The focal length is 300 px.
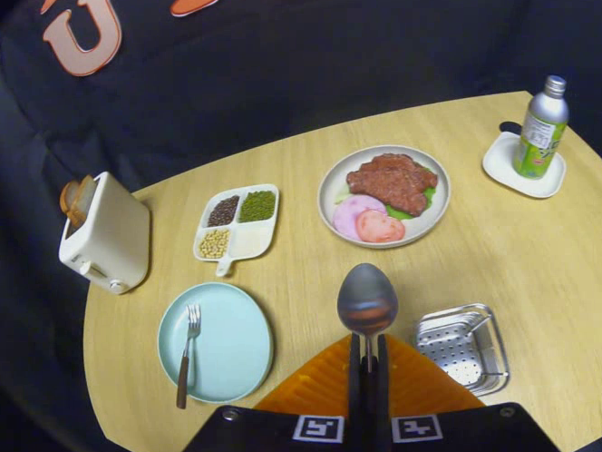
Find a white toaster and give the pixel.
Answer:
(105, 235)

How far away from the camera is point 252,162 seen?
25.49 inches

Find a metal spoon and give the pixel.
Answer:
[368,300]

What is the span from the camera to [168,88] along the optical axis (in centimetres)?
57.3

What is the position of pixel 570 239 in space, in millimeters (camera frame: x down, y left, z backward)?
(26, -363, -283)

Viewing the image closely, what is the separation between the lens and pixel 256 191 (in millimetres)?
557

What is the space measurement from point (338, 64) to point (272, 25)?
0.173 m

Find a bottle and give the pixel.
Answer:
(542, 128)

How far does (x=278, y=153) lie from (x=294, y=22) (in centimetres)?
32.3

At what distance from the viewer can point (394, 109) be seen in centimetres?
62.5

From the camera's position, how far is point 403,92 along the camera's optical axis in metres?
0.584

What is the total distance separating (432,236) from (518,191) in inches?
6.58

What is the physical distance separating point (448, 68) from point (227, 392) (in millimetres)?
804

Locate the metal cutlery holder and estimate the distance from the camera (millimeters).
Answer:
(464, 344), 269 millimeters

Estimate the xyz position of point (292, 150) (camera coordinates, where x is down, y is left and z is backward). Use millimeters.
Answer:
(-185, 23, -622)

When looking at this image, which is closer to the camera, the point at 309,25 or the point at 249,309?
the point at 249,309

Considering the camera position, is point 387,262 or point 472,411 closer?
point 472,411

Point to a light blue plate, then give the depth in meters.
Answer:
(236, 344), 0.380 meters

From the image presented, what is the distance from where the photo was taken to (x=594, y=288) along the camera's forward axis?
0.760ft

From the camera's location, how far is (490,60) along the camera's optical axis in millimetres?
471

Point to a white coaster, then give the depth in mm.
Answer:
(506,163), 388 mm

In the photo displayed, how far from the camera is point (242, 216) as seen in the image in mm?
518
